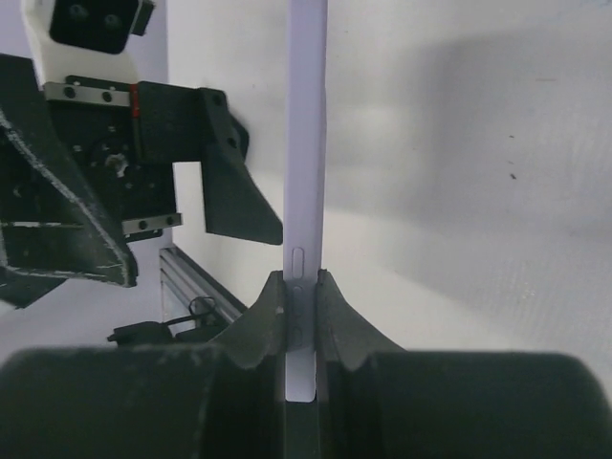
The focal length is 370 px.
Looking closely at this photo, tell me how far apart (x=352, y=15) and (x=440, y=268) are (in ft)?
0.665

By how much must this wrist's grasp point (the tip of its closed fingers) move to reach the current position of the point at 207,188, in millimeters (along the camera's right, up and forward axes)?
(-67, 44, 105)

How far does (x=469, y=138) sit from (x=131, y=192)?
0.696 ft

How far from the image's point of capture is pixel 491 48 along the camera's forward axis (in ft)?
0.689

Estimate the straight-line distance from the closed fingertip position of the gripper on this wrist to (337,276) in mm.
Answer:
185

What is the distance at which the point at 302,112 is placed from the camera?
0.117m

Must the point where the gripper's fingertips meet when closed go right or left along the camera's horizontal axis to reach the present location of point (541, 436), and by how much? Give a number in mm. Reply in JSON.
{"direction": "right", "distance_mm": 19}

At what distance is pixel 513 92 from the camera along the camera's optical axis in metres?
0.204

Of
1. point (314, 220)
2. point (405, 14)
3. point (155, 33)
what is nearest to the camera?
point (314, 220)

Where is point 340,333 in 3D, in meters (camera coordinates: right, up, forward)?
(0.008, -0.024, 0.083)

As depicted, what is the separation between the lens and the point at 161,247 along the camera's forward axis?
0.781m

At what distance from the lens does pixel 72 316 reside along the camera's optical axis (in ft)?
2.326

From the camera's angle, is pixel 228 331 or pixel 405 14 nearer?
pixel 228 331

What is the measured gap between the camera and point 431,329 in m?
0.260

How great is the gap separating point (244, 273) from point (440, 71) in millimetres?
321

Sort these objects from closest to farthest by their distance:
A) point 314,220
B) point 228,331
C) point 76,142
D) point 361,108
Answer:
point 228,331, point 314,220, point 76,142, point 361,108

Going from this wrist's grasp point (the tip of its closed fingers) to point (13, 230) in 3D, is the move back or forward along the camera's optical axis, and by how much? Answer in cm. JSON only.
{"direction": "forward", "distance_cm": 2.1}

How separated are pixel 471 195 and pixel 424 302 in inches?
3.27

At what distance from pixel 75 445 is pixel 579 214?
22.3cm

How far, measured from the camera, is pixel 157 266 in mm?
795

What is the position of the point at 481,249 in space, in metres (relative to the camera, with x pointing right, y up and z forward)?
(0.108, -0.013, 0.227)

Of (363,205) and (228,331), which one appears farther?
(363,205)

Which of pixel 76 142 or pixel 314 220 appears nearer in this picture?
pixel 314 220

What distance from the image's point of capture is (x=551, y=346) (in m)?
0.202

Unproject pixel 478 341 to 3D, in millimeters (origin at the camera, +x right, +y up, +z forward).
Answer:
(110, -73, 234)

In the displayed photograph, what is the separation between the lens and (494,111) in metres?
0.213

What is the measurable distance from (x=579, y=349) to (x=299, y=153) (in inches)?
7.27
